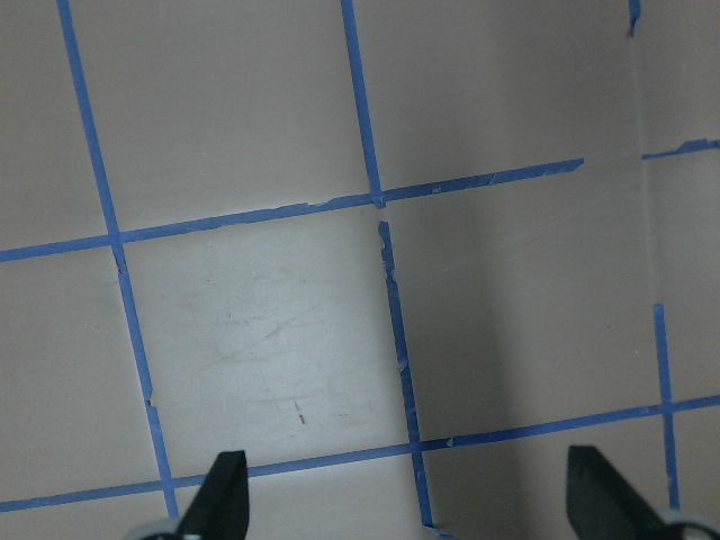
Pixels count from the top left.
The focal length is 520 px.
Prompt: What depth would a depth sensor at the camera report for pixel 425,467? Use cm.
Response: 50.2 cm

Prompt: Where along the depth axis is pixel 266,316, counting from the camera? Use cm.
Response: 48.3 cm

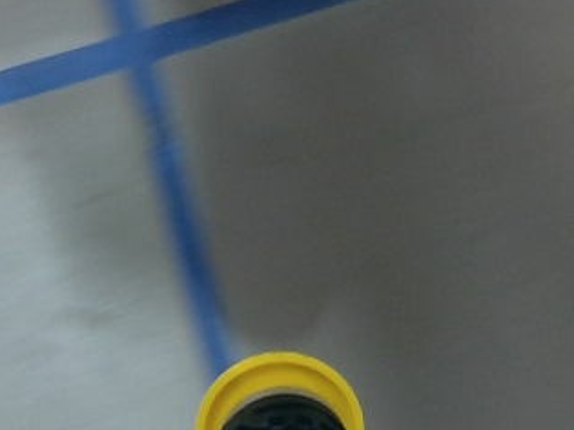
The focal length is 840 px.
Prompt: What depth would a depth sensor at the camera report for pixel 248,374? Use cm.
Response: 19.3 cm

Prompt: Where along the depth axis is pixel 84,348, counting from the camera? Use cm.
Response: 26.9 cm

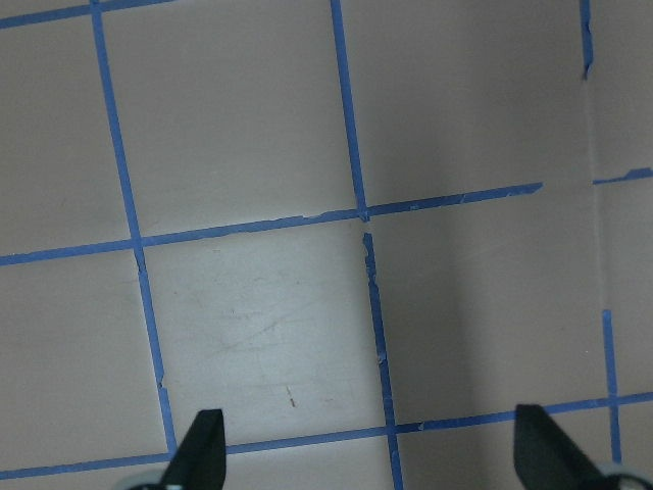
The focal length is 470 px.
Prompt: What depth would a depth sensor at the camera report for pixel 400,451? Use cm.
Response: 52.0 cm

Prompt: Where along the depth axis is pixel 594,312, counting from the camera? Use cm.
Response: 50.0 cm

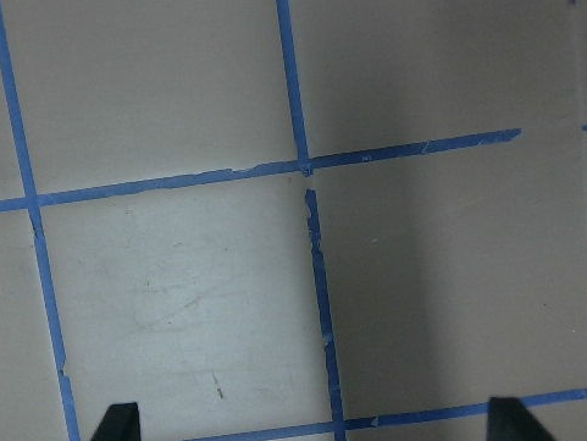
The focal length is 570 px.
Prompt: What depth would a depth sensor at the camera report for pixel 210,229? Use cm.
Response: 49.4 cm

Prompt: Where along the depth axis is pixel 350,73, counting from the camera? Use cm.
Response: 48.1 cm

